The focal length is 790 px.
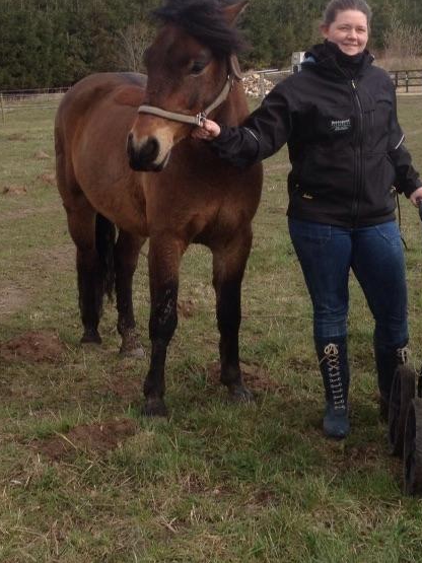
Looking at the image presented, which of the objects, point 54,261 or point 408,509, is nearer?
point 408,509

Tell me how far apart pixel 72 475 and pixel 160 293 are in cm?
111

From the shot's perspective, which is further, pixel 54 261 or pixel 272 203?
pixel 272 203

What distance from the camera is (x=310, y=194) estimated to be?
147 inches

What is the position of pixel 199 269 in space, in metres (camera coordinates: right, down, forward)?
(-0.11, -0.13, 8.16)

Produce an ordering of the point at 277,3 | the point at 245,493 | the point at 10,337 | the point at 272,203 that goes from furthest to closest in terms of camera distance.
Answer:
the point at 277,3
the point at 272,203
the point at 10,337
the point at 245,493

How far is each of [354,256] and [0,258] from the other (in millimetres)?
5934

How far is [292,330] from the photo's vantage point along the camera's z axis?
587cm

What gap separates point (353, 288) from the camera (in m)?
6.97

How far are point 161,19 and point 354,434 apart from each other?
2.31 metres

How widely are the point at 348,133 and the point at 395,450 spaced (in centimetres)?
151

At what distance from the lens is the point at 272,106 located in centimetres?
362

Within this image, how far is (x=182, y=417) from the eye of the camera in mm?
4363

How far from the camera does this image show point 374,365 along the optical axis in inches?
198

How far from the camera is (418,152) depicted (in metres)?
16.5

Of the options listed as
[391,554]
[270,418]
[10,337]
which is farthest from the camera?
[10,337]

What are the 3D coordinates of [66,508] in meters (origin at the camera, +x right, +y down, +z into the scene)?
(-0.61, 0.96, 3.47)

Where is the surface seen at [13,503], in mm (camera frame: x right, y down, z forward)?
(-844, 955, 3526)

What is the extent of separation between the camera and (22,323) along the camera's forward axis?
6596mm

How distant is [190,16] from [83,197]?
8.71 feet

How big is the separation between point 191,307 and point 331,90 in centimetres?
325

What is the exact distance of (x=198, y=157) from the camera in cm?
408

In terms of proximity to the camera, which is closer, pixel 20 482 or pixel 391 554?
pixel 391 554
